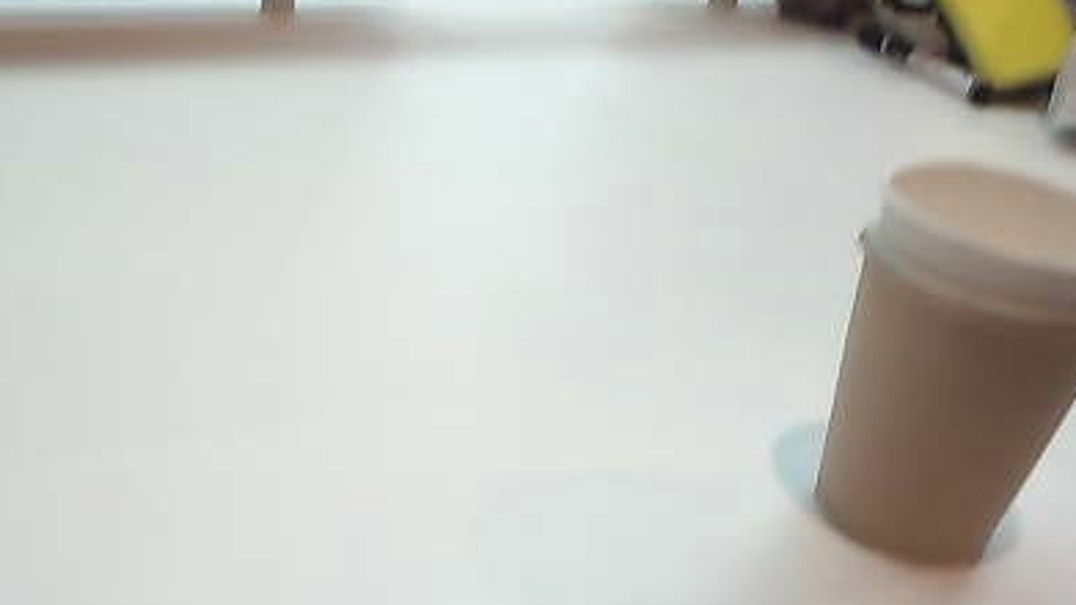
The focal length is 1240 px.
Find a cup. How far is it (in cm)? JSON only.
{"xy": [1000, 279], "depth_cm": 33.6}
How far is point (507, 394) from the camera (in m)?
0.451
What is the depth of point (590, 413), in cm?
44.5
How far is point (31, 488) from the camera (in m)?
0.373
